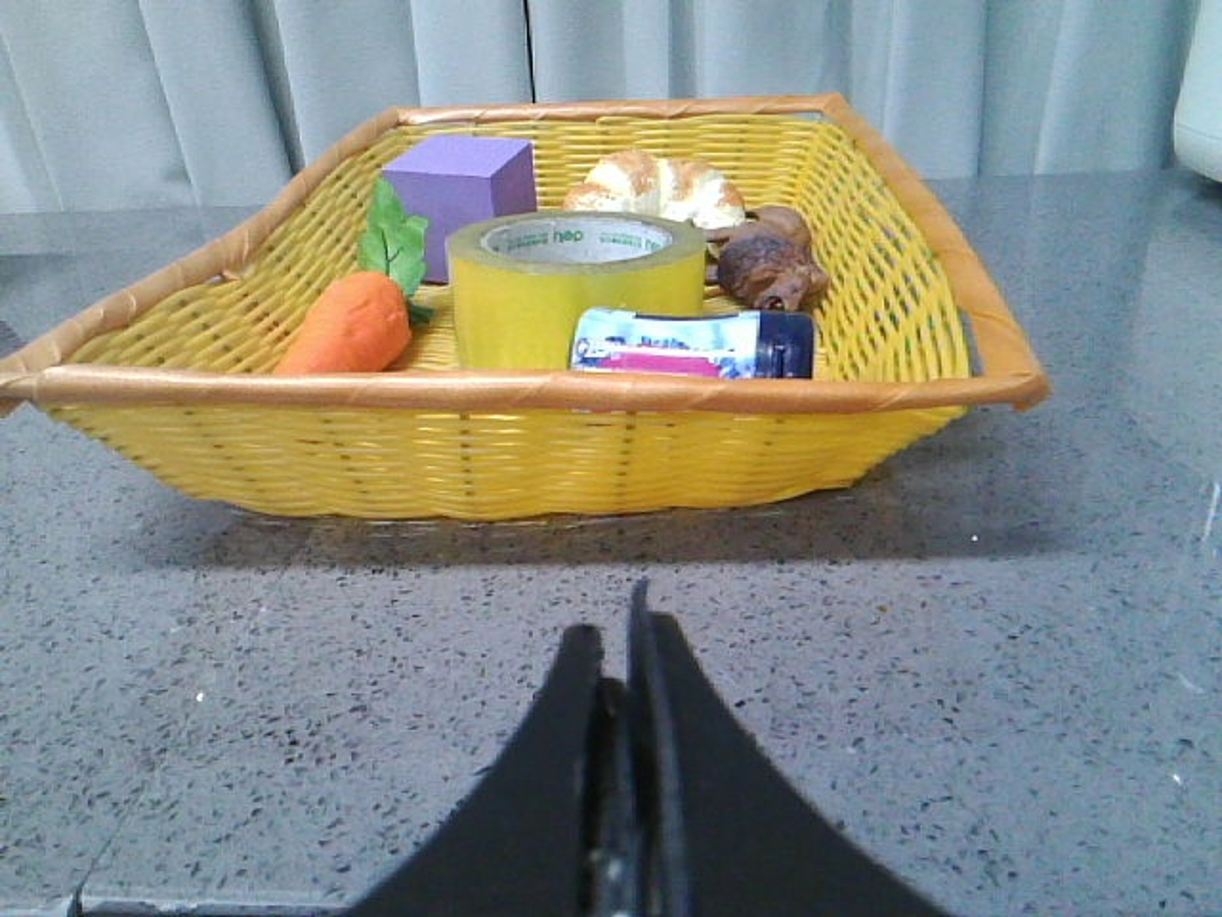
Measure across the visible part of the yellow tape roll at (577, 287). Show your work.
Real size: about 10.2 cm
Edges: (451, 288), (703, 288)
Apparent size = 703 - 451 = 252 px
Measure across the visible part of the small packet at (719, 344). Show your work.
Real size: about 7.7 cm
Edges: (573, 341), (814, 347)
Apparent size = sqrt((814 - 573)^2 + (347 - 341)^2) = 241 px
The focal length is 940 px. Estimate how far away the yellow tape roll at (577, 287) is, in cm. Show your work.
Depth = focal length * real size / apparent size = 940 * 10.2 / 252 = 38.0 cm
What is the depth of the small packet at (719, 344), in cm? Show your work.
Depth = focal length * real size / apparent size = 940 * 7.7 / 241 = 30.0 cm
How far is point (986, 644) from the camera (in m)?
0.24
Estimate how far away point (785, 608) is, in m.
0.26
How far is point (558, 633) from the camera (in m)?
0.26
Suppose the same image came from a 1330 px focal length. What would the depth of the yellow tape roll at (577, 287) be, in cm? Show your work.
Depth = focal length * real size / apparent size = 1330 * 10.2 / 252 = 53.8 cm
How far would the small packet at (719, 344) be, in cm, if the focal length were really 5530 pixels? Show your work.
Depth = focal length * real size / apparent size = 5530 * 7.7 / 241 = 176.7 cm
